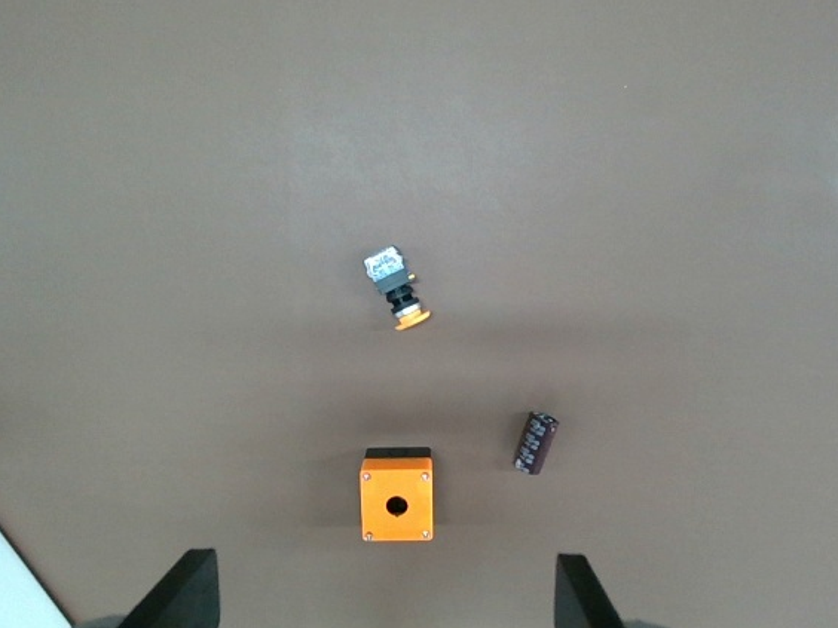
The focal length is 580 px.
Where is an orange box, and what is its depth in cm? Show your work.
Position in the image: (394, 474)
Endpoints: (396, 449), (396, 541)
Apparent size = 541 - 449 = 92 px
Actual size: about 9.5 cm
Depth = focal length * actual size / apparent size = 580 * 9.5 / 92 = 59.9 cm
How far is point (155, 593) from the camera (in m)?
0.126
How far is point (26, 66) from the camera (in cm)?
54.1
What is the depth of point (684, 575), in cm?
66.9
